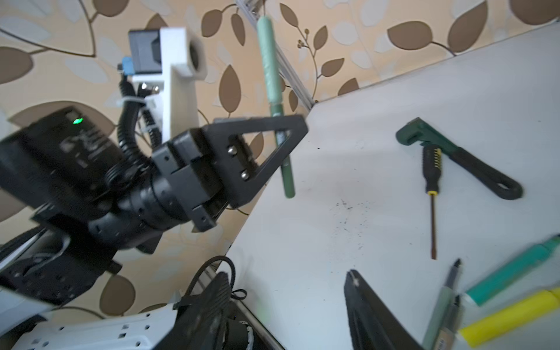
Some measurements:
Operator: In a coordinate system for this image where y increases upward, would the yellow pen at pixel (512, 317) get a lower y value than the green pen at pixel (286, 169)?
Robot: yes
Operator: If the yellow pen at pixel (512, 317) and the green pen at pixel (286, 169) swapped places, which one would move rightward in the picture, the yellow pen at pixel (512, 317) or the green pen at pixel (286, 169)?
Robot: the green pen
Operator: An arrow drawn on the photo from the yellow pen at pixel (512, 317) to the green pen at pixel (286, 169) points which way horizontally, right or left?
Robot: left
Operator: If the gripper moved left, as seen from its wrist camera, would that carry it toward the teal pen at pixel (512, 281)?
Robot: no
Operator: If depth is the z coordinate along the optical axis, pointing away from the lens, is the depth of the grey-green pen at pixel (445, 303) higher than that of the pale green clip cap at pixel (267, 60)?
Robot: yes
